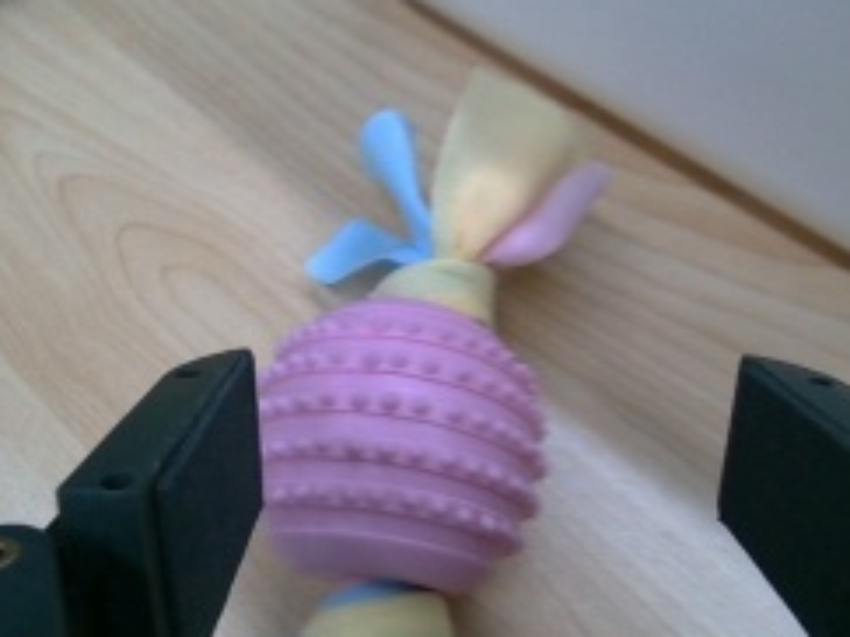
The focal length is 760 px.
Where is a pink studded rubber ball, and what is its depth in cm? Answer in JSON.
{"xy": [400, 414], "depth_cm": 11.9}
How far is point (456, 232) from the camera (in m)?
0.157
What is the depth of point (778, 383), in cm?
9.3
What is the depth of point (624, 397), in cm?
17.9
